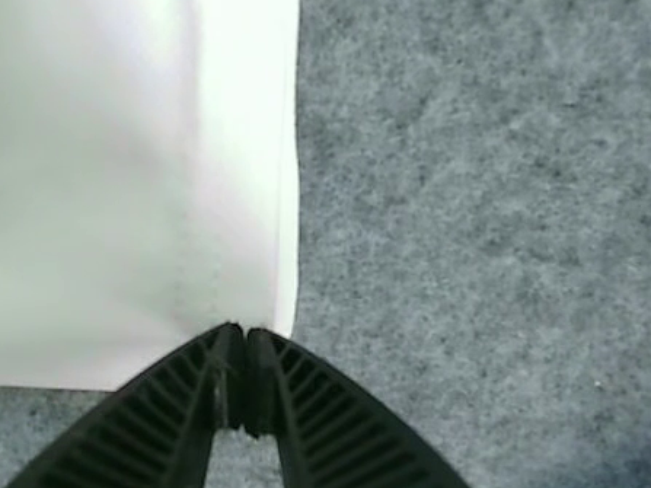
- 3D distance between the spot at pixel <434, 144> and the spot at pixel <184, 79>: 52 mm
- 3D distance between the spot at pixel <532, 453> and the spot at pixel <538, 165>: 63 mm
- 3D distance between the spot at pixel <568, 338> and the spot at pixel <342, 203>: 57 mm
